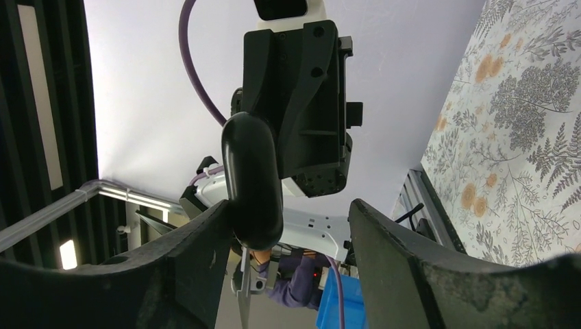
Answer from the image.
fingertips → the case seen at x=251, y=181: 3 cm
